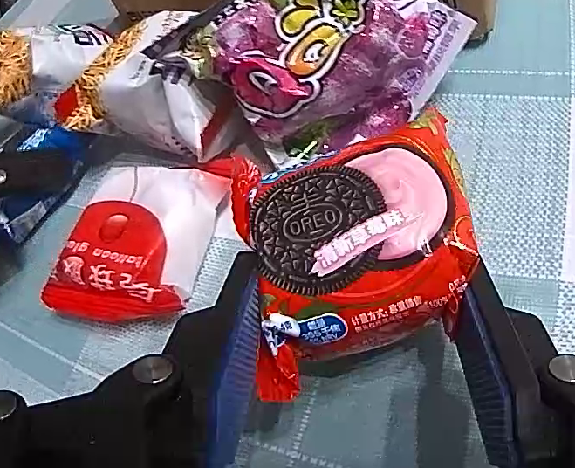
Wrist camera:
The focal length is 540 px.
The distance from the camera to the white-and-red packet near (133, 251) is 0.17 m.
The distance from the camera to pixel (551, 301) is 0.13 m.
The distance from the camera to the purple pig-print bag near (325, 50) is 0.16 m.
The distance from the camera to pixel (126, 306) is 0.17 m.
The distance from the camera to the red strawberry Oreo pack near (359, 233) is 0.11 m.
The distance from the camera to pixel (332, 271) is 0.11 m.
A string stretched from pixel (126, 306) to the red strawberry Oreo pack near (359, 233) would measure 0.09 m.
